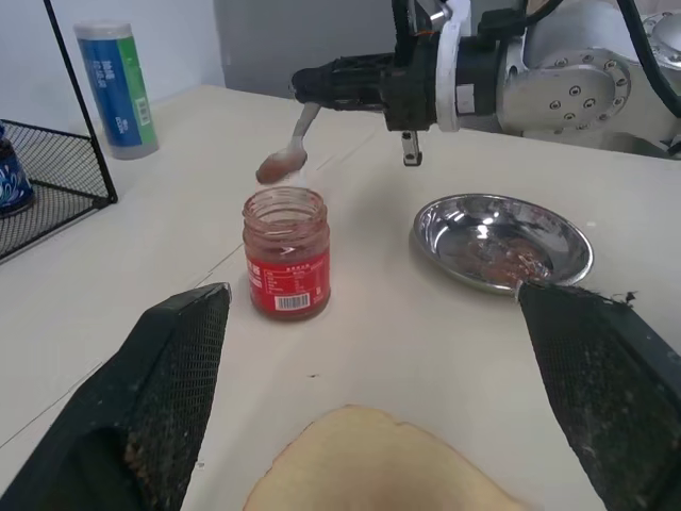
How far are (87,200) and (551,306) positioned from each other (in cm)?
46.1

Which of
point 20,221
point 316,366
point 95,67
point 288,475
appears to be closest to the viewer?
point 288,475

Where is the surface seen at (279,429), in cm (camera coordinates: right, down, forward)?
(-3.3, 9.4, 23.0)

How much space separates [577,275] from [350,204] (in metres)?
0.213

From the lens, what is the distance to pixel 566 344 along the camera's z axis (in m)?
0.080

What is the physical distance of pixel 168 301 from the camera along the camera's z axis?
0.266ft

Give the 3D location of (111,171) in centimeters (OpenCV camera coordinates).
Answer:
(-26.4, -10.1, 48.0)

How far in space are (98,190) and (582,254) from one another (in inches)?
18.34

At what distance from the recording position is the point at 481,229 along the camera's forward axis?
378mm

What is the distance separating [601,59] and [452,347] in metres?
0.185

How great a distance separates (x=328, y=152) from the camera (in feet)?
1.760

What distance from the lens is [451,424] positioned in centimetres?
23.2

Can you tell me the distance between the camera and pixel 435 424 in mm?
232

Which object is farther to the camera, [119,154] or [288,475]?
[119,154]

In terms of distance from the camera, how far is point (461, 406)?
241 millimetres

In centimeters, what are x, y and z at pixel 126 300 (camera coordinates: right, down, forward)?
(-15.9, 3.1, 31.1)

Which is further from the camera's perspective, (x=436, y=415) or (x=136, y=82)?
(x=136, y=82)

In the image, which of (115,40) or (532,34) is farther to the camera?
(115,40)

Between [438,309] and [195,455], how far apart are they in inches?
9.87

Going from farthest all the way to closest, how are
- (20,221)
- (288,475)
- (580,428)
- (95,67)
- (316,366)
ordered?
(95,67) > (20,221) > (316,366) > (288,475) > (580,428)

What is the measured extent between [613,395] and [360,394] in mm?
193

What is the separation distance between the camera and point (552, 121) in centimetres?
24.0

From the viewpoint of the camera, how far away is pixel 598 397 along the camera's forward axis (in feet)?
0.233
